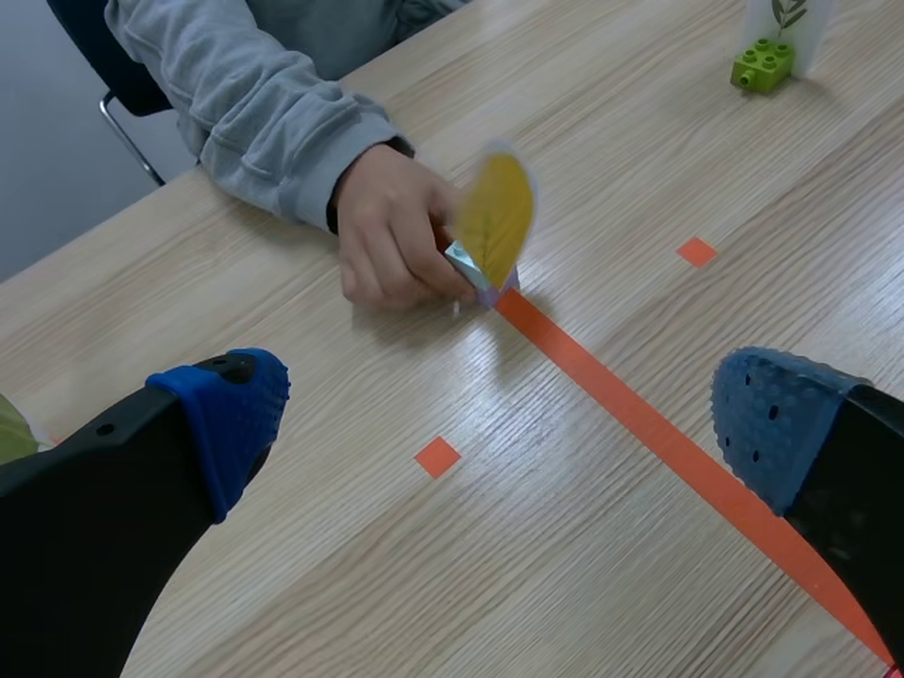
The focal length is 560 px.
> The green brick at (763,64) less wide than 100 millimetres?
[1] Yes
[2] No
1
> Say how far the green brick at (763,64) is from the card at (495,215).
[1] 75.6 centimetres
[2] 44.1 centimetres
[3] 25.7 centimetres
3
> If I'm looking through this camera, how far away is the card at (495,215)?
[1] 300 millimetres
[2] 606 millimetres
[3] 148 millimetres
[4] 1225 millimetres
1
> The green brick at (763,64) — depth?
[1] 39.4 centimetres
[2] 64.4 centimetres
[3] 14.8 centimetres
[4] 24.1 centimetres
1
